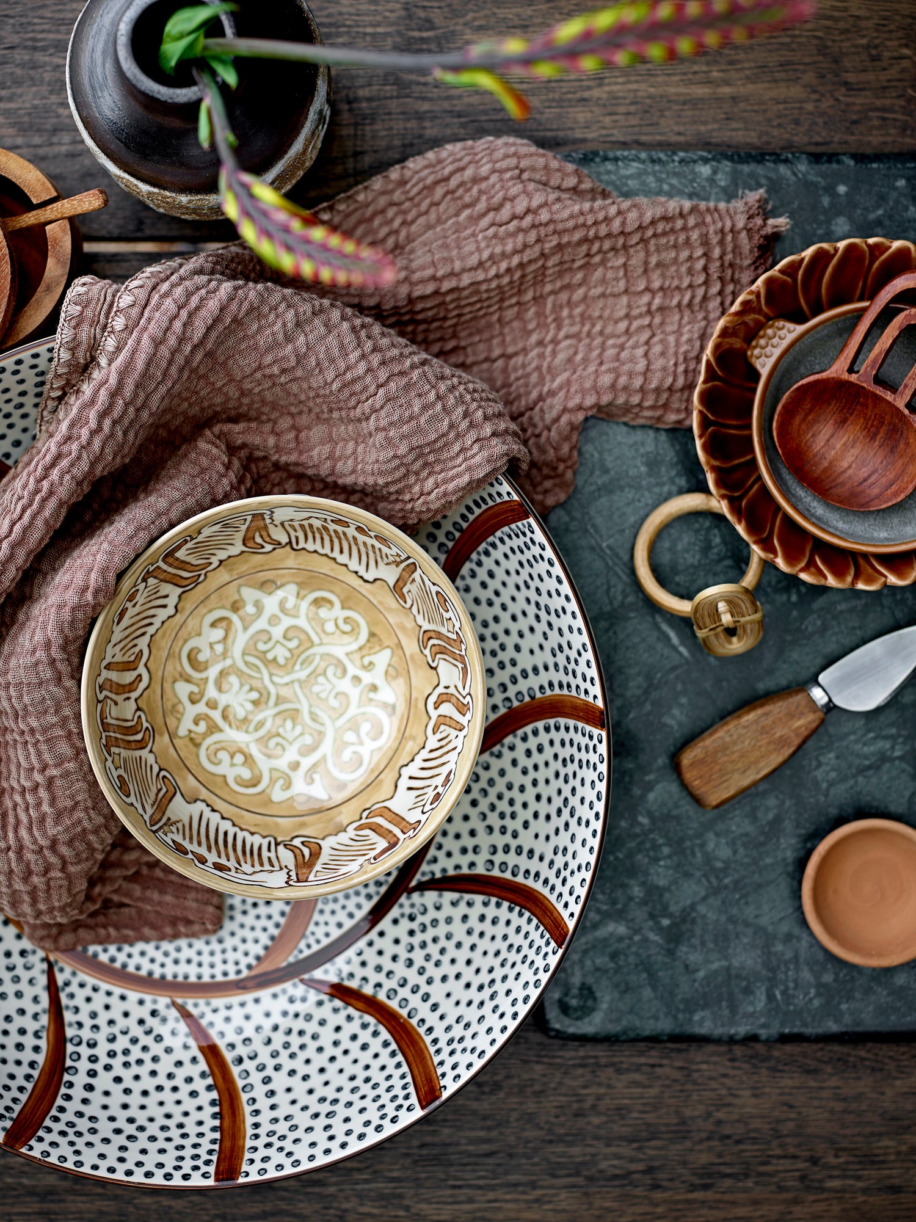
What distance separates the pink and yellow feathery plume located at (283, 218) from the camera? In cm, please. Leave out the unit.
41.1

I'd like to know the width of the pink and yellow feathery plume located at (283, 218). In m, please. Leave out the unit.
0.019

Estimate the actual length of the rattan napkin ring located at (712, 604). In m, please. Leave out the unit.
0.079

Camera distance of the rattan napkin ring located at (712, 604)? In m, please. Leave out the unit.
0.630

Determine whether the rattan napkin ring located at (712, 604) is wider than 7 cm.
nope

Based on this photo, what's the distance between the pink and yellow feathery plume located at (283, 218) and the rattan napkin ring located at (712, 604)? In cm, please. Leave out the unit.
30.2

